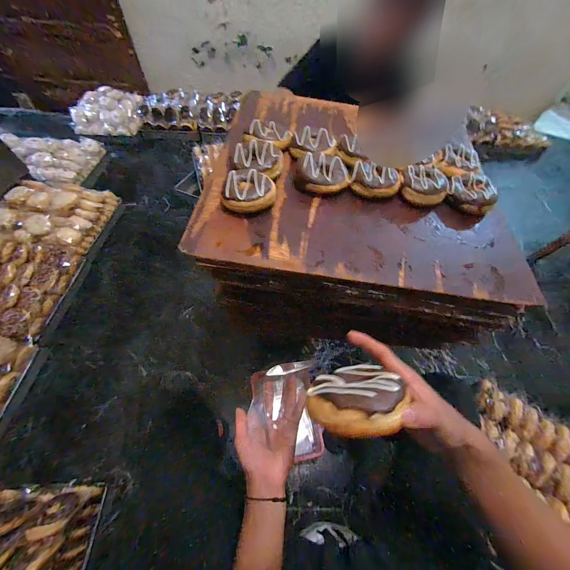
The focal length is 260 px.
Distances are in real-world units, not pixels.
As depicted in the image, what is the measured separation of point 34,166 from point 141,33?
1202mm

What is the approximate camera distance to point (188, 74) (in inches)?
74.75

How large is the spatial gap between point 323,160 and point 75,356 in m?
1.159

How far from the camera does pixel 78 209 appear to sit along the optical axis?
1.189m

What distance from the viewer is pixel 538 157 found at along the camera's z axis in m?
1.829

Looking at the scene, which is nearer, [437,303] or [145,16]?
[437,303]

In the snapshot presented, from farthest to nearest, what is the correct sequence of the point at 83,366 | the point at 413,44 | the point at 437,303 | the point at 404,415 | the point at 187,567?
the point at 83,366 > the point at 413,44 > the point at 187,567 > the point at 437,303 > the point at 404,415

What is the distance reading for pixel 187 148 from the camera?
186.7 cm

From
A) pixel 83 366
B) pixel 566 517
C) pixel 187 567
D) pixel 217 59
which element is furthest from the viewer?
pixel 217 59

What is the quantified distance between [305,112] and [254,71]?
158.5 cm

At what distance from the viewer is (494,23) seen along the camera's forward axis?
148.0cm

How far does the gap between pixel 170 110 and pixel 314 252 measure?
6.352 feet

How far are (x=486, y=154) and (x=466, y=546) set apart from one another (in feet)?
7.402

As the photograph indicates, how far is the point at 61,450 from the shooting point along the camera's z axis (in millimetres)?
877

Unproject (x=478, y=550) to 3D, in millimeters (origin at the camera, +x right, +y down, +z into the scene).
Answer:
(315, 434, 420)

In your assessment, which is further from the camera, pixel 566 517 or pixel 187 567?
pixel 187 567

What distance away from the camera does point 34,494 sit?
67.3 cm

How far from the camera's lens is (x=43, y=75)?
175.6cm

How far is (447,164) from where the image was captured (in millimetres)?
547

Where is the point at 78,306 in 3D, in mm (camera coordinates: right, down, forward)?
(-864, 90, 1080)

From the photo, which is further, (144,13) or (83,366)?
(144,13)

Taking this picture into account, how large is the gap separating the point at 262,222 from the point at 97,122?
6.609ft

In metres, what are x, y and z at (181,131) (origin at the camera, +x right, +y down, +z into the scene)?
(-0.732, -1.084, 1.820)
